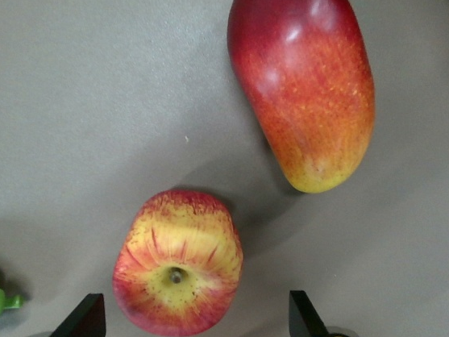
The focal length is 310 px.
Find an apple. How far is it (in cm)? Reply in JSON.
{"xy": [177, 262], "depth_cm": 14.5}
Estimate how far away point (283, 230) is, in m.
0.212
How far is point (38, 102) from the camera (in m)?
0.185
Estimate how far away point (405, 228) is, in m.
0.218
